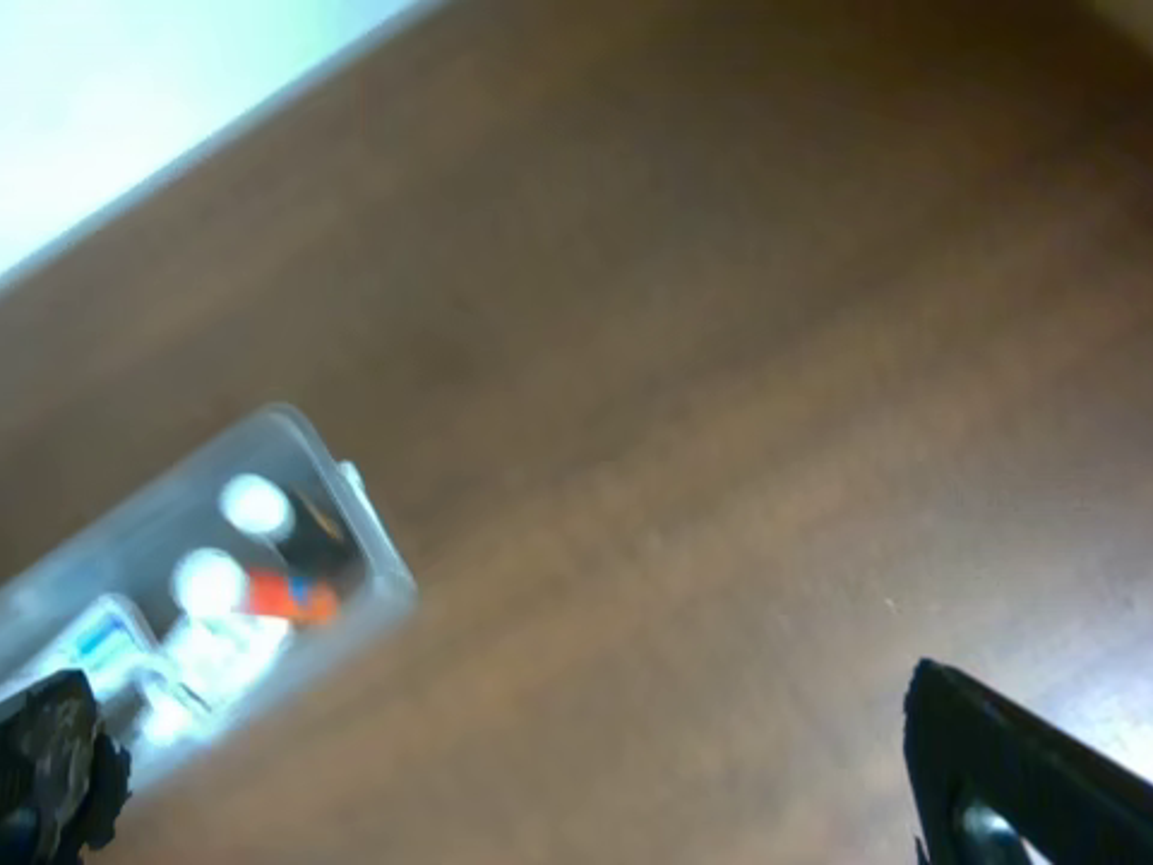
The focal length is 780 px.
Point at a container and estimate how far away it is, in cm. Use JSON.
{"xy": [188, 673], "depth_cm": 48.3}
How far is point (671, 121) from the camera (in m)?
0.56
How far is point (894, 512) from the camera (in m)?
0.45
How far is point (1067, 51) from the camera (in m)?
0.52
